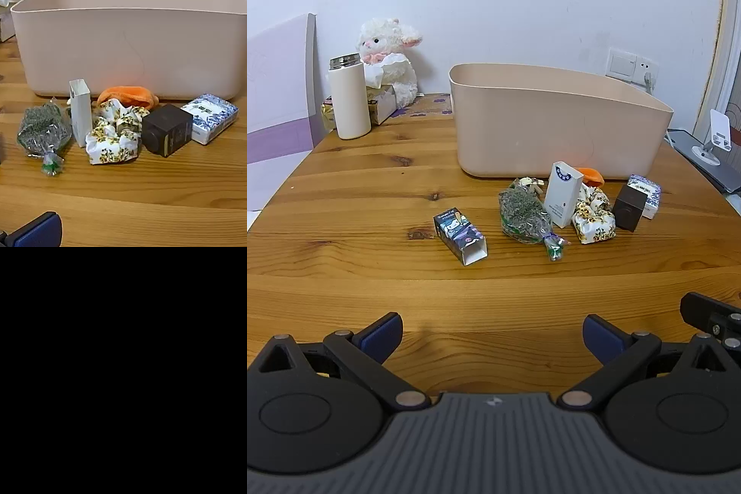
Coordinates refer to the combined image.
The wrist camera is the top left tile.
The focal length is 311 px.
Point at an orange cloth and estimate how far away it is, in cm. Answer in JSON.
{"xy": [129, 96], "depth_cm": 32.9}
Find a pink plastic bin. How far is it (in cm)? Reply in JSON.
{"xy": [134, 38], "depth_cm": 31.4}
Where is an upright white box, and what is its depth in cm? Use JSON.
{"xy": [80, 111], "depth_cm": 27.7}
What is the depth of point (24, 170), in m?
0.27
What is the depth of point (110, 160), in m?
0.28
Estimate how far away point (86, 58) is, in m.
0.33
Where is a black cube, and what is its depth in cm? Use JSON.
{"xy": [166, 129], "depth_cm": 27.9}
